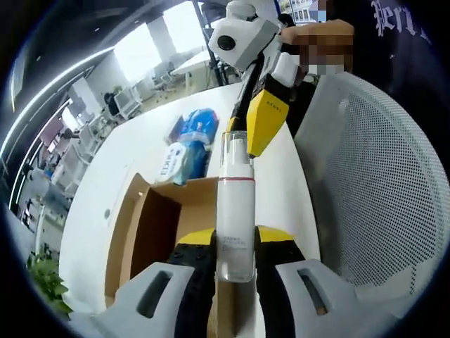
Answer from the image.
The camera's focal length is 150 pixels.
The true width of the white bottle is 2.7 cm.
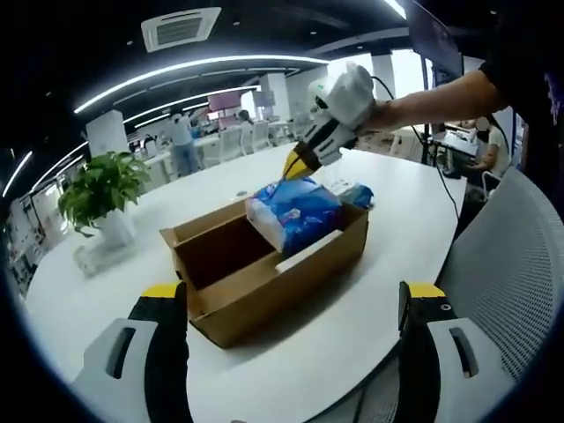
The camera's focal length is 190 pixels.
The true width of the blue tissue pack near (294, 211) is 12.4 cm.
